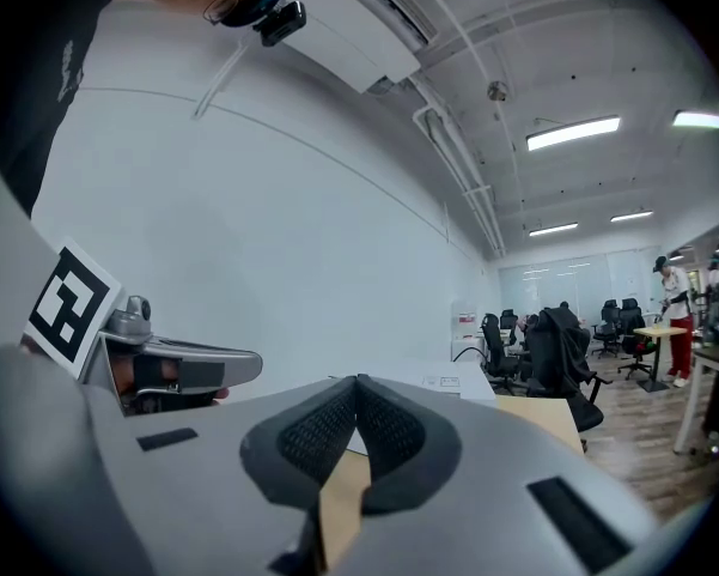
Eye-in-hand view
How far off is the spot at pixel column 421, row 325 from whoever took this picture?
1.4 metres
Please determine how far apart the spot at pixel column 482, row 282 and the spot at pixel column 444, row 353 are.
2.5 metres
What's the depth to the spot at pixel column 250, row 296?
0.6 metres
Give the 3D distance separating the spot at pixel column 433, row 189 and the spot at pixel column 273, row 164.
1.9 metres
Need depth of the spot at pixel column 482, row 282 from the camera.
3.3 metres
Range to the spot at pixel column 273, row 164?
0.7 metres
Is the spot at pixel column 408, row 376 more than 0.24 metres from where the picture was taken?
yes
